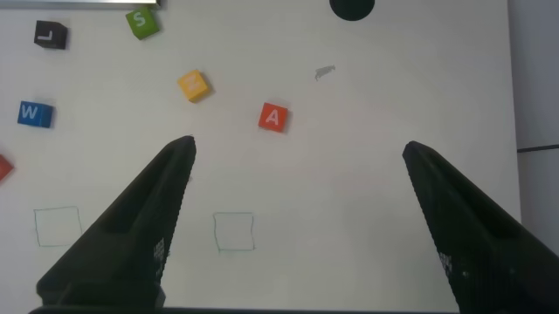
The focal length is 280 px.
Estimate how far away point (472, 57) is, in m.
0.362
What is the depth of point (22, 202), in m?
0.364
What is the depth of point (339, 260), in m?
0.355
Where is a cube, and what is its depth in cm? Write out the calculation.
Position in the image: (193, 84)
Edge pixels: (187, 74), (201, 97)
Apparent size = sqrt((201 - 187)^2 + (97 - 74)^2) = 27 px
True size: about 3.3 cm
Distance from the camera = focal length * true size / apparent size = 280 * 3.3 / 27 = 34.2 cm
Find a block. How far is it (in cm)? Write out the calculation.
Position in the image: (51, 31)
Edge pixels: (49, 48), (52, 22)
Apparent size = sqrt((52 - 49)^2 + (48 - 22)^2) = 26 px
True size: about 3.2 cm
Distance from the camera = focal length * true size / apparent size = 280 * 3.2 / 26 = 34.5 cm
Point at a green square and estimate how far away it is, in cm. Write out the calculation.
Position in the image: (144, 26)
Edge pixels: (131, 28), (153, 18)
Apparent size = sqrt((153 - 131)^2 + (28 - 18)^2) = 24 px
True size: about 3.1 cm
Distance from the camera = focal length * true size / apparent size = 280 * 3.1 / 24 = 36.2 cm
